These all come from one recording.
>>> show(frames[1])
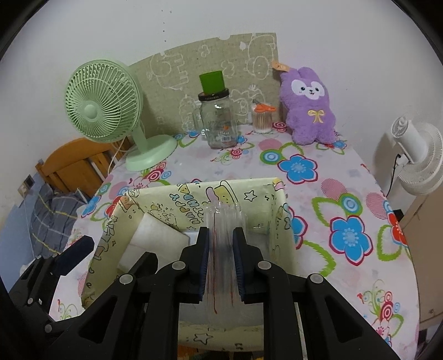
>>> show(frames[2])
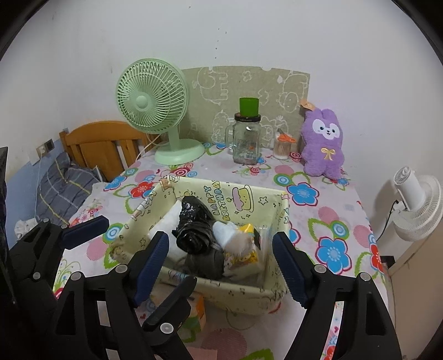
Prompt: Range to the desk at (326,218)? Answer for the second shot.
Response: 30.8 centimetres

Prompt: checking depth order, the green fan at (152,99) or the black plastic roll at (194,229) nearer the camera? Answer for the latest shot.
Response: the black plastic roll

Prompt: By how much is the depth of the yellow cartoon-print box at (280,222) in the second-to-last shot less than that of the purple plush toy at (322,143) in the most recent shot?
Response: 25.9 centimetres

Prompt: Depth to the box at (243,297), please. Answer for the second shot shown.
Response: 12.9 centimetres

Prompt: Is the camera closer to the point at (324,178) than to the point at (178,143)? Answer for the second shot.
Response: yes

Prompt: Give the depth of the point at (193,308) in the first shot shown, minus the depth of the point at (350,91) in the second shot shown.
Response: -19.2 centimetres

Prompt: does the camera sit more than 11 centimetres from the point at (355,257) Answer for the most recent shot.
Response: yes

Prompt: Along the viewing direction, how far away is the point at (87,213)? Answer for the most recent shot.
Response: 34.0 centimetres

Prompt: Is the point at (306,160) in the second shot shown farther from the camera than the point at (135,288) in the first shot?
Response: yes

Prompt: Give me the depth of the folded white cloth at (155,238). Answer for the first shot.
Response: 19.6 centimetres

